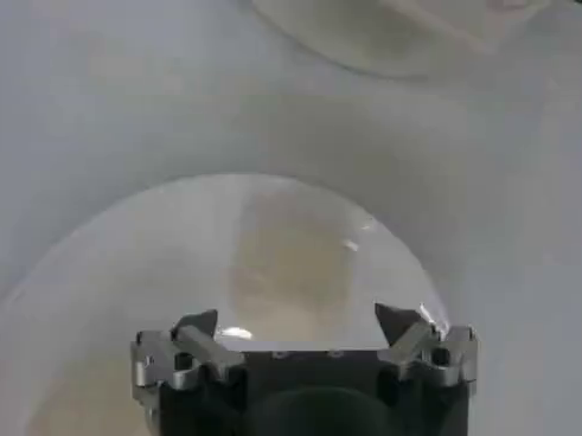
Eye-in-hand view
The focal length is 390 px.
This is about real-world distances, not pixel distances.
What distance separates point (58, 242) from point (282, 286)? I get 14.2 cm.
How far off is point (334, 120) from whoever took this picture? 28.4 cm from the camera.
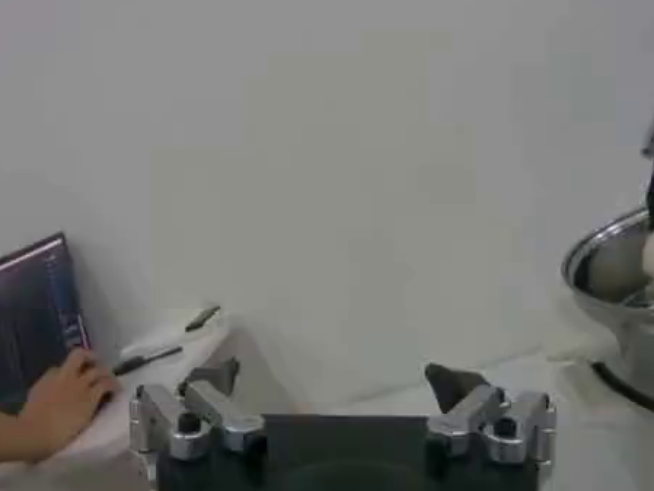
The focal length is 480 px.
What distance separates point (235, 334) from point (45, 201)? I get 40.4 cm.
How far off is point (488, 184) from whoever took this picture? 69.3 cm from the camera.
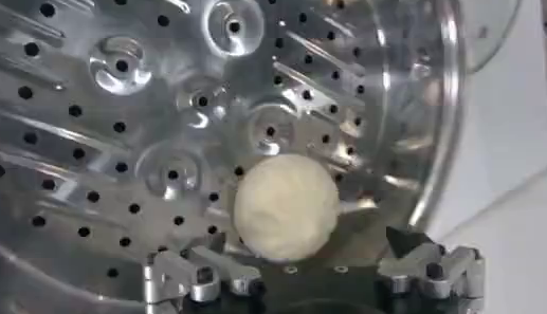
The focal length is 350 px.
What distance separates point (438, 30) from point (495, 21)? I get 38.4 cm.
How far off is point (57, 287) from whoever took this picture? 21.7 cm from the camera.
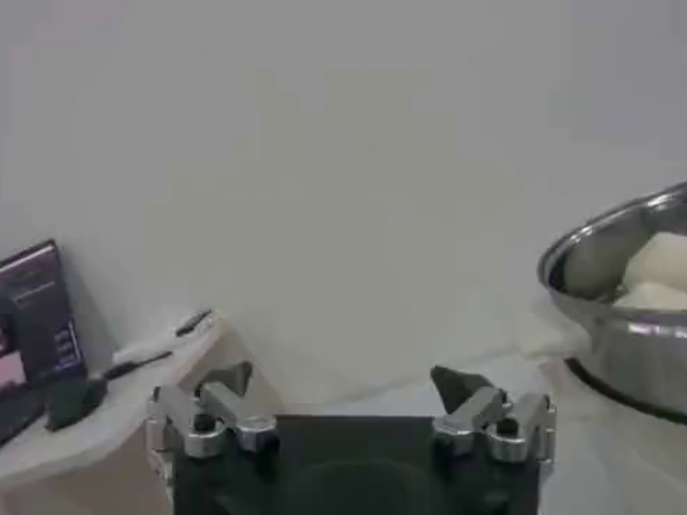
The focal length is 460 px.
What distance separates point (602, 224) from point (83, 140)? I get 75.7 cm.
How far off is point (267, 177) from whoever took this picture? 72.3 cm from the camera.
